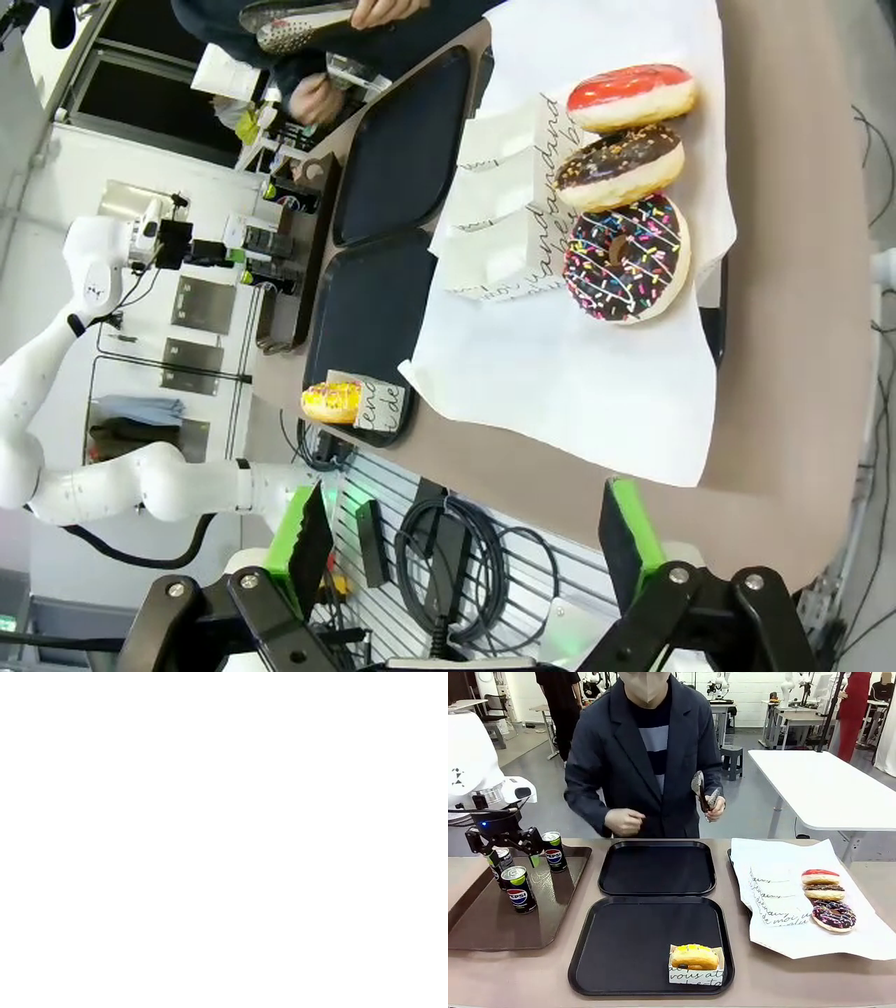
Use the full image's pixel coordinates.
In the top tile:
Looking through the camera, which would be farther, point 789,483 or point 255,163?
point 255,163

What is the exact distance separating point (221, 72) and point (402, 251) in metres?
2.143

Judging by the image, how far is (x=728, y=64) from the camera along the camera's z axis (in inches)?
11.50

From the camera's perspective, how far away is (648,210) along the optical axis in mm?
300

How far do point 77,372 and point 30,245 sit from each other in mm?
1008

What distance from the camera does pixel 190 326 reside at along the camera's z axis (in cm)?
354.6

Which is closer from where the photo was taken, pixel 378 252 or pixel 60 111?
pixel 378 252

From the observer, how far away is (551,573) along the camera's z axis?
1.737 feet

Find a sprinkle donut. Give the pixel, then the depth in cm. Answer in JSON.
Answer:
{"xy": [626, 258], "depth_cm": 31.0}

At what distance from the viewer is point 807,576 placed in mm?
216

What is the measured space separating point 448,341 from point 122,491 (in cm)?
70.4

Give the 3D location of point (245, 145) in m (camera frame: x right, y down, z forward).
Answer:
(-1.122, -1.193, 2.639)

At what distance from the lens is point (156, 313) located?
3401 millimetres

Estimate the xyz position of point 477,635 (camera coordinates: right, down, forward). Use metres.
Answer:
(0.049, 0.374, 0.600)

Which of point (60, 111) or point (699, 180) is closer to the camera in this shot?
point (699, 180)

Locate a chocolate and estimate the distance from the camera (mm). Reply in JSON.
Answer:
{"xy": [619, 167], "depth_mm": 298}

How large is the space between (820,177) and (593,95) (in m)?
0.160

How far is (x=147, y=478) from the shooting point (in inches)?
31.46

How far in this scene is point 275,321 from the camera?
0.946 metres
